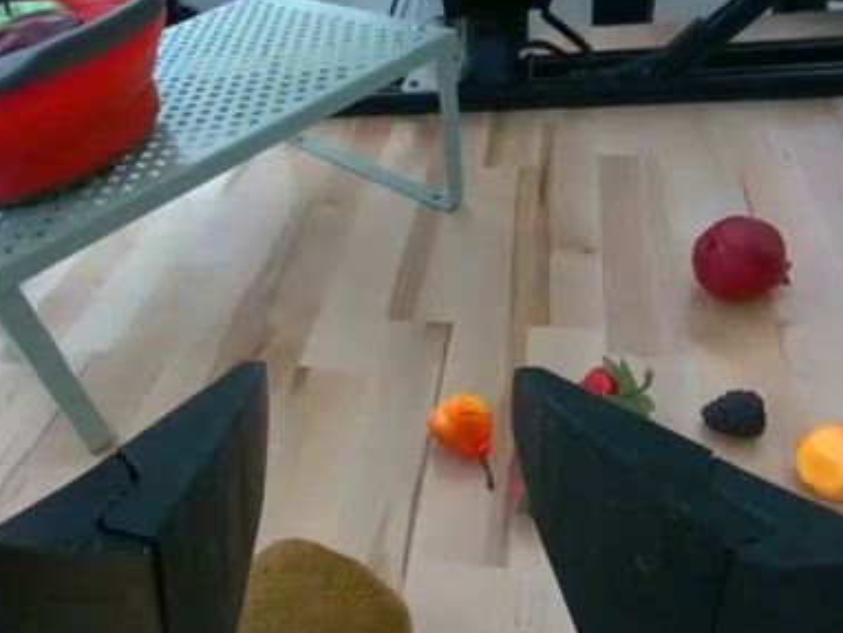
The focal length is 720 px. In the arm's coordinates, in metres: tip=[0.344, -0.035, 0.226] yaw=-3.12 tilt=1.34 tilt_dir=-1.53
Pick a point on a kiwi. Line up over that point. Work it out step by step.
Kiwi: at (321, 605)
Going straight down, the gripper lands: below the image
Error right in the image ≈ -0.031 m
Error up in the image ≈ 0.071 m
Image right, in the arm's axes = (cos(yaw), sin(yaw)) = (cos(-3.12), sin(-3.12)) = (-1.000, -0.022)
Image up, in the arm's axes = (-sin(yaw), cos(yaw)) = (0.022, -1.000)
Move = error right × image right + error up × image up = -0.031 × (-1.000, -0.022) + 0.071 × (0.022, -1.000) = (0.033, -0.070) m
Target = tip + move = (0.344, -0.035) + (0.033, -0.070) = (0.377, -0.105) m
Length of the move = √(0.033² + (-0.070)²) = 0.077 m
Already lined up (within 0.02 m)? 0.077 ≥ 0.02, so no
